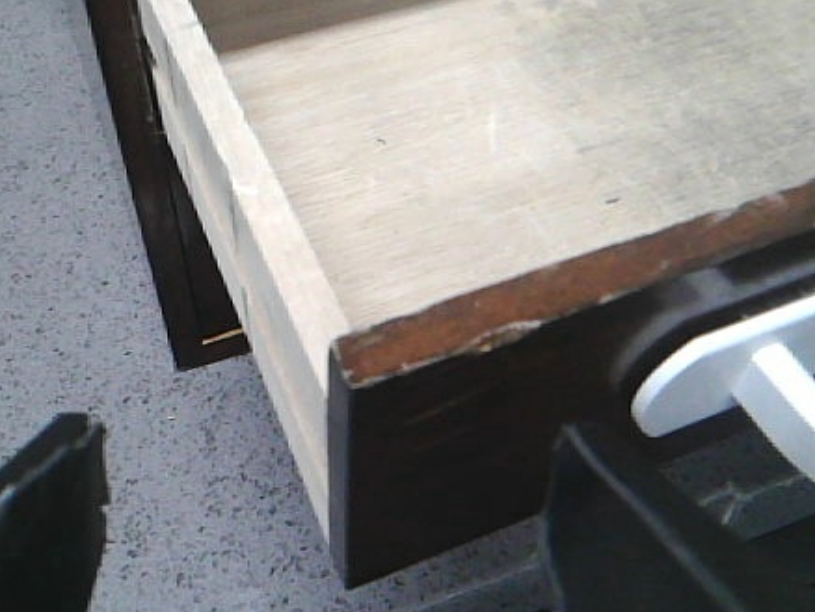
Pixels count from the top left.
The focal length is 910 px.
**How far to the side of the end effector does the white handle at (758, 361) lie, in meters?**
0.077 meters right

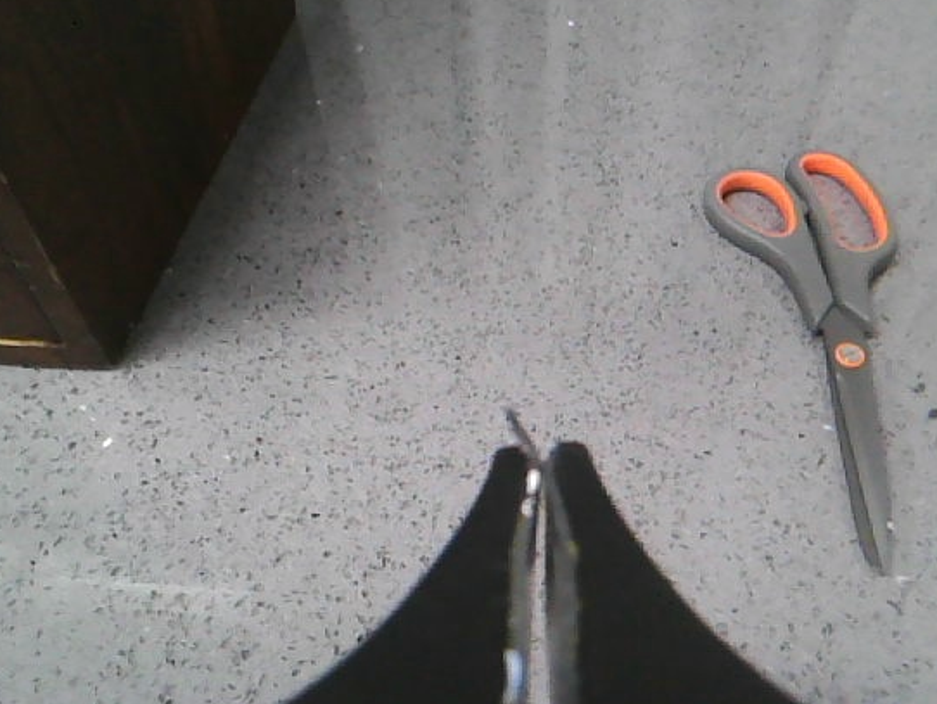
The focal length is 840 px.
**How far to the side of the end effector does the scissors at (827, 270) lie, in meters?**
0.117 meters right

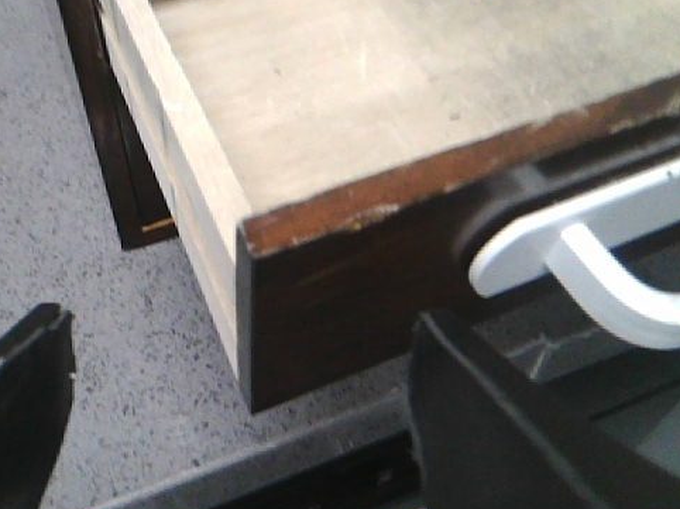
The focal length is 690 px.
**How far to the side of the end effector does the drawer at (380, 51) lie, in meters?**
0.057 meters right

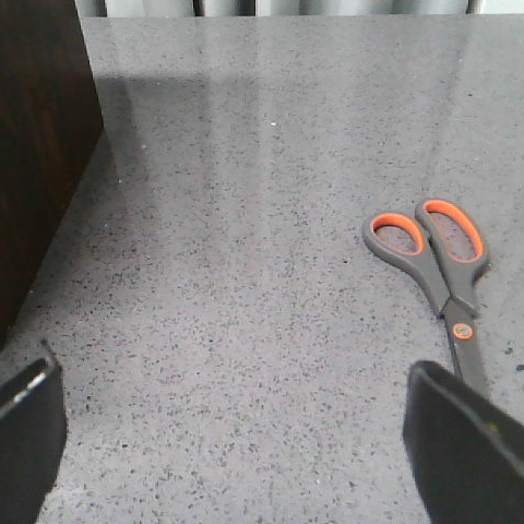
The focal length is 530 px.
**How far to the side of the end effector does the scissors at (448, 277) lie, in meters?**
0.132 meters right

